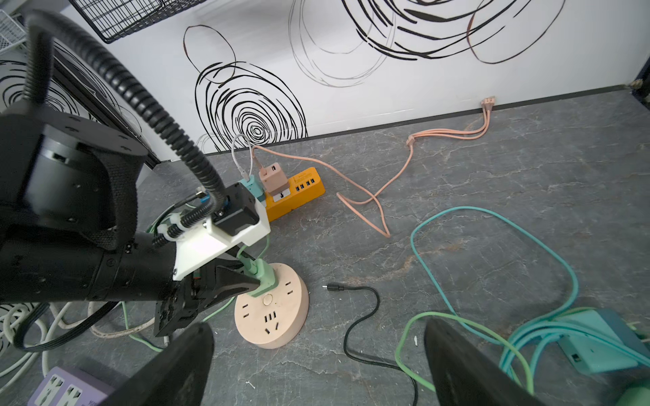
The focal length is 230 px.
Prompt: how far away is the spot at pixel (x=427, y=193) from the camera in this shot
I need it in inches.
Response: 14.3 inches

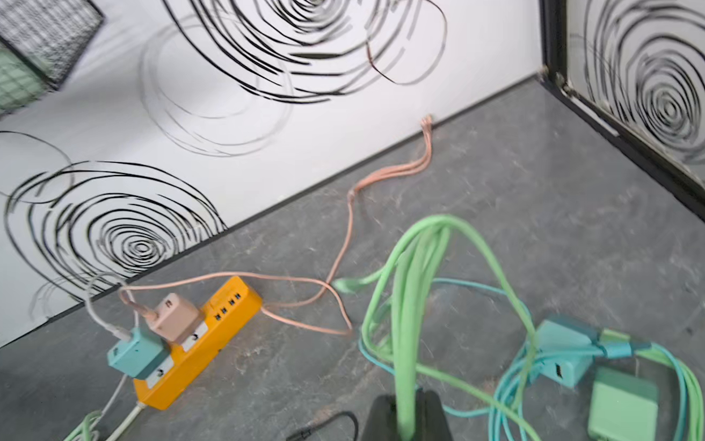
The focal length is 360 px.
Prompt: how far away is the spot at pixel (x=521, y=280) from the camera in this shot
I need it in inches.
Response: 14.0 inches

